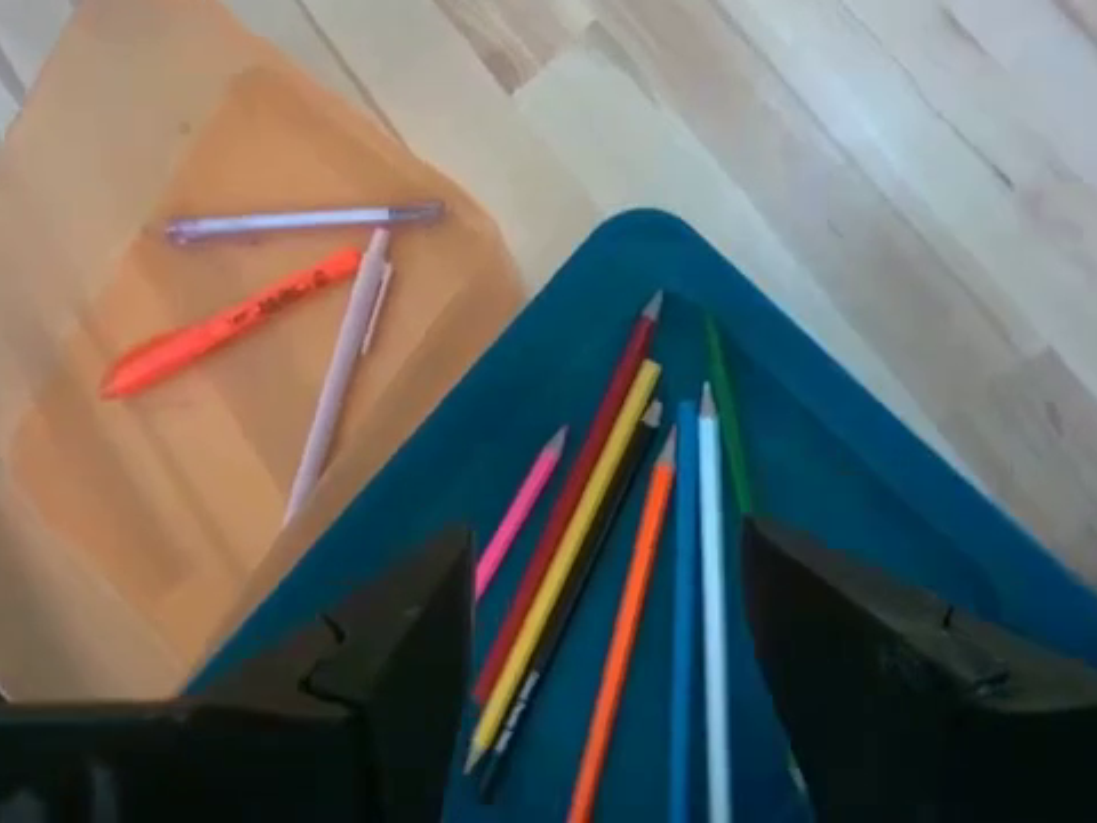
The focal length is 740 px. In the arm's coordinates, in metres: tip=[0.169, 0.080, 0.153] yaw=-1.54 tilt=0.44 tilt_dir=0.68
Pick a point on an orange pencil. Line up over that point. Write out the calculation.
Orange pencil: pixel (650, 533)
Where the gripper would land: (688, 464)
Offset right in the image ~ -0.013 m
Offset up in the image ~ -0.026 m
Image right, in the arm's axes = (cos(yaw), sin(yaw)) = (cos(-1.54), sin(-1.54)) = (0.031, -1.000)
Image up, in the arm's axes = (-sin(yaw), cos(yaw)) = (1.000, 0.031)
Move = offset right * image right + offset up * image up = -0.013 * (0.031, -1.000) + (-0.026) * (1.000, 0.031) = (-0.026, 0.012) m
New position = tip + move = (0.169, 0.080) + (-0.026, 0.012) = (0.143, 0.092) m
Length of the move = sqrt((-0.026)**2 + 0.012**2) = 0.029 m
Lined up before moving (within 0.02 m)? 0.029 >= 0.02, so no
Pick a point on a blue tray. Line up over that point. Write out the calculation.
Blue tray: pixel (851, 481)
Where the gripper would land: (688, 464)
Offset right in the image ~ 0.056 m
Offset up in the image ~ -0.005 m
Image right, in the arm's axes = (cos(yaw), sin(yaw)) = (cos(-1.54), sin(-1.54)) = (0.031, -1.000)
Image up, in the arm's axes = (-sin(yaw), cos(yaw)) = (1.000, 0.031)
Move = offset right * image right + offset up * image up = 0.056 * (0.031, -1.000) + (-0.005) * (1.000, 0.031) = (-0.003, -0.056) m
New position = tip + move = (0.169, 0.080) + (-0.003, -0.056) = (0.166, 0.024) m
Length of the move = sqrt((-0.003)**2 + (-0.056)**2) = 0.056 m
Lined up before moving (within 0.02 m)? 0.056 >= 0.02, so no
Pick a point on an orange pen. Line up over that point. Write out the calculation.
Orange pen: pixel (172, 350)
Where the gripper would land: (688, 464)
Offset right in the image ~ -0.223 m
Offset up in the image ~ 0.045 m
Image right, in the arm's axes = (cos(yaw), sin(yaw)) = (cos(-1.54), sin(-1.54)) = (0.031, -1.000)
Image up, in the arm's axes = (-sin(yaw), cos(yaw)) = (1.000, 0.031)
Move = offset right * image right + offset up * image up = -0.223 * (0.031, -1.000) + 0.045 * (1.000, 0.031) = (0.038, 0.224) m
New position = tip + move = (0.169, 0.080) + (0.038, 0.224) = (0.207, 0.304) m
Length of the move = sqrt(0.038**2 + 0.224**2) = 0.227 m
Lined up before moving (within 0.02 m)? 0.227 >= 0.02, so no
